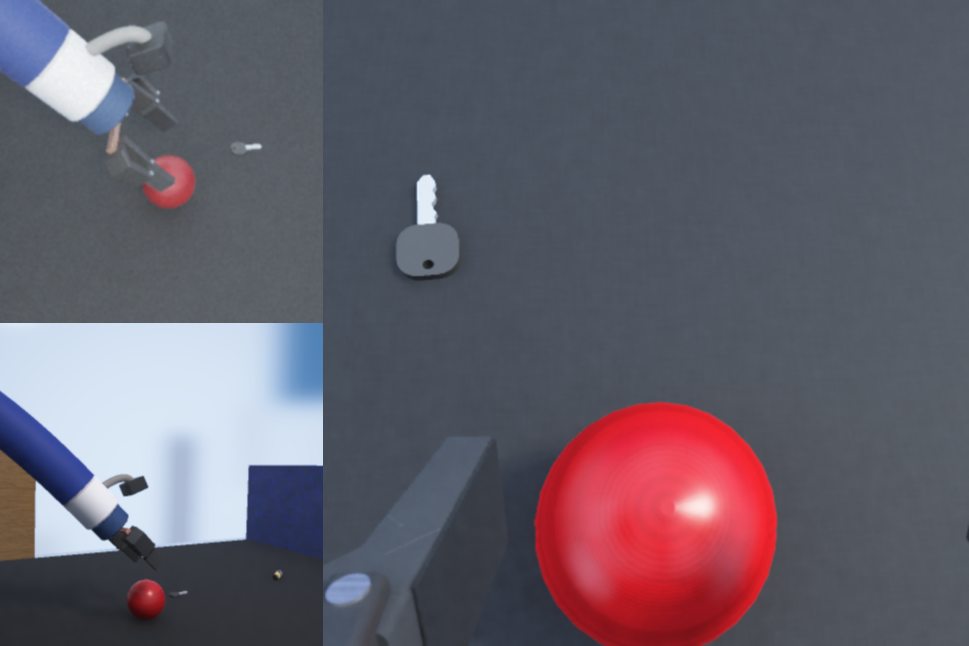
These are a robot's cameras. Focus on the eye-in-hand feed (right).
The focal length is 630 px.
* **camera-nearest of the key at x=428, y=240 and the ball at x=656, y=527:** the ball
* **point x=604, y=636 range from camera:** 154 millimetres
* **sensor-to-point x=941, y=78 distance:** 295 millimetres
